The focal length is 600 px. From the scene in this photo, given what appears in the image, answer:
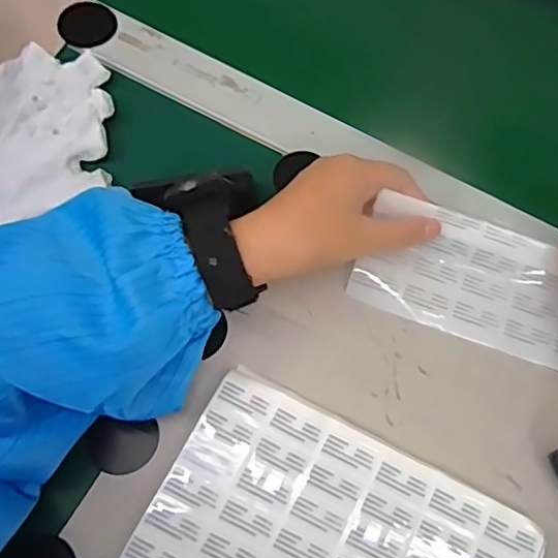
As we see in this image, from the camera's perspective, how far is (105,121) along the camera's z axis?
1.325 feet

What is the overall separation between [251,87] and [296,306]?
16.1 cm

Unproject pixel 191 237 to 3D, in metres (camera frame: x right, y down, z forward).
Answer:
(-0.042, -0.021, 0.312)

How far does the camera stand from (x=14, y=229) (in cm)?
31.6

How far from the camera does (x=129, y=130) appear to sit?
404 mm

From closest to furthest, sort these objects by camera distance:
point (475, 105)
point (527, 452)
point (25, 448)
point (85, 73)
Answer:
point (25, 448), point (527, 452), point (85, 73), point (475, 105)

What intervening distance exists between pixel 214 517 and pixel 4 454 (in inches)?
4.07

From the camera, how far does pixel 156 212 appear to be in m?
0.315

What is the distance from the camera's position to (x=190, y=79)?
1.382ft

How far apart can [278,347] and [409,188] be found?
0.401 feet

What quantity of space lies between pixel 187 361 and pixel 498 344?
0.182m

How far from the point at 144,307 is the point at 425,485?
17.3 centimetres

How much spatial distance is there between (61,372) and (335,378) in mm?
143

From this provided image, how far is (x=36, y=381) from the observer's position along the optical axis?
295 millimetres

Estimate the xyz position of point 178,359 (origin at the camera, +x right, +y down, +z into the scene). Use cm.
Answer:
(-5.2, 4.3, 32.7)

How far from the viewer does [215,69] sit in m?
0.424

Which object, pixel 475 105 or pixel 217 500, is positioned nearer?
pixel 217 500

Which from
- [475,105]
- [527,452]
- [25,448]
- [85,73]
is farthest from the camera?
[475,105]

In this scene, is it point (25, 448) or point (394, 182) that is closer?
point (25, 448)

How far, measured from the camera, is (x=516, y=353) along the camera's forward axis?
344 mm

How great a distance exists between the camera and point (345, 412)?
0.335 meters

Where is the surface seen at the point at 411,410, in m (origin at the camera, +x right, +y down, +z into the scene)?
(0.078, 0.077, 0.337)
